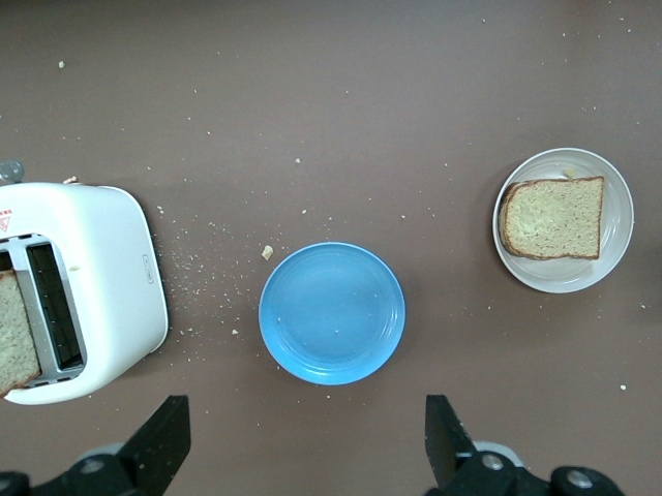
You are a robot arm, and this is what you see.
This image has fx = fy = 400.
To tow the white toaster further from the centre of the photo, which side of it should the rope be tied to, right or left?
Left.

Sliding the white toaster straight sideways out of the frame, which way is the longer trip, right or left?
Right.

